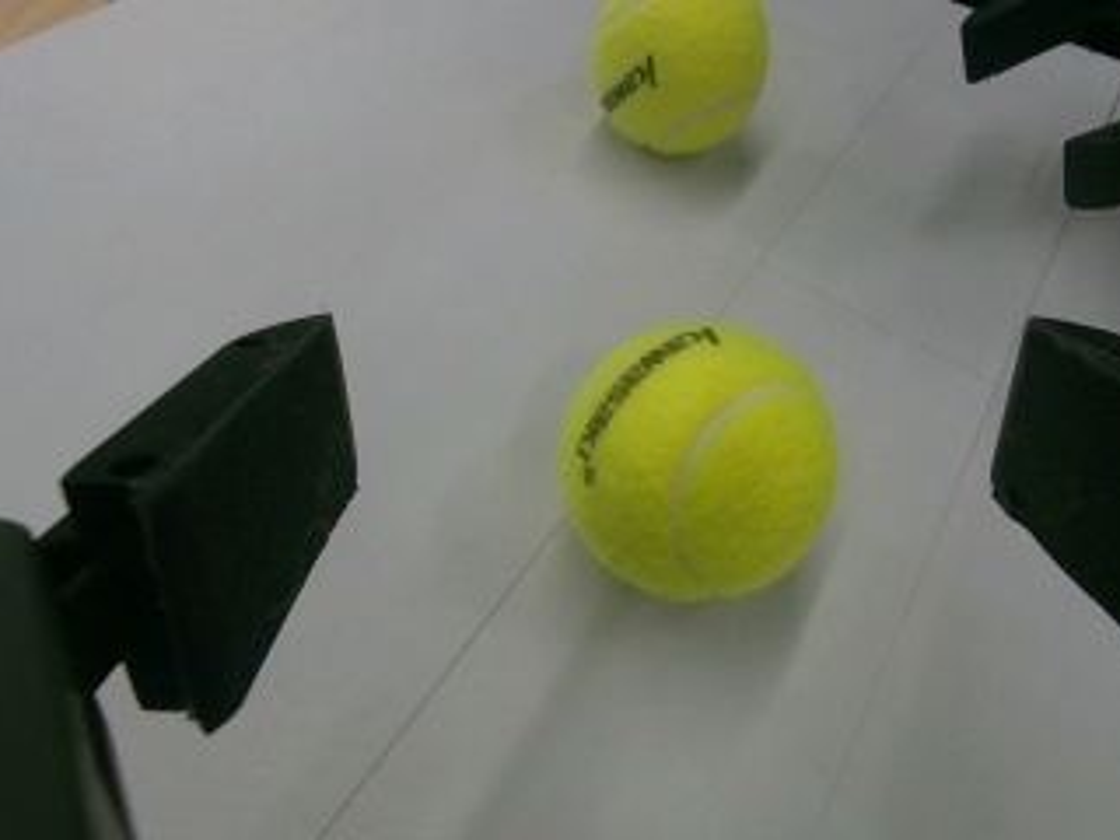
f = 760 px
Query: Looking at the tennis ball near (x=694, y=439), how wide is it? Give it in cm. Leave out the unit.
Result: 6.2
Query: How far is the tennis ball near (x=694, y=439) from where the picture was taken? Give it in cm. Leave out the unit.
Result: 15.7
